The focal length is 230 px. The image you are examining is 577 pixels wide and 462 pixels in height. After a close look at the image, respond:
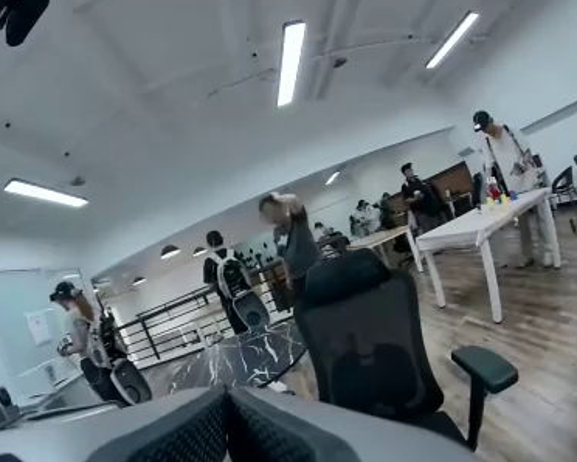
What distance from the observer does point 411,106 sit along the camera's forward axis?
4.964 metres

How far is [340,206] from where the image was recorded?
6.095m

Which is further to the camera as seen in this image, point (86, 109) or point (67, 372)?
point (86, 109)

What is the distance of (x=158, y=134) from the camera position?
375.7 centimetres

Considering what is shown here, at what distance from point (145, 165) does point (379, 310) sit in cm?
472.5

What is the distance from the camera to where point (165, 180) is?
4092 mm

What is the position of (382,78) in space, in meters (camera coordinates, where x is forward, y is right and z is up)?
(4.768, 2.149, 3.300)

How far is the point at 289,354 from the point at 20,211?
187.50 inches

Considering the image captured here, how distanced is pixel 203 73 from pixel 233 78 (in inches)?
20.39

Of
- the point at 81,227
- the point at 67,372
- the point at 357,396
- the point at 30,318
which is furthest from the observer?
the point at 81,227

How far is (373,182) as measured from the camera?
583.3cm

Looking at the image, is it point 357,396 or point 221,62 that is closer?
point 357,396

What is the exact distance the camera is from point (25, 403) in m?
0.957

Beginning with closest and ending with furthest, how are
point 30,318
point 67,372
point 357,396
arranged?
point 357,396 < point 67,372 < point 30,318

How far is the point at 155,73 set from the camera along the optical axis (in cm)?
267.8

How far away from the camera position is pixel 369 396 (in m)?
0.840

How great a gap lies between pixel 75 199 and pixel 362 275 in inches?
149.07

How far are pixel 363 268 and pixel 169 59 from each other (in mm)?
3517

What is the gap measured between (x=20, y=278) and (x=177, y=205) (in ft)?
10.203

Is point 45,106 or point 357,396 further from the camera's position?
point 45,106

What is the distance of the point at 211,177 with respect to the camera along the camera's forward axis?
4.229 metres

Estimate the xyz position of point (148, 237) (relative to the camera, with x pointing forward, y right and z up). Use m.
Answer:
(3.998, -2.718, -0.072)

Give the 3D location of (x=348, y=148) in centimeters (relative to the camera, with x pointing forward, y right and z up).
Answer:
(464.0, 119.7, 162.2)
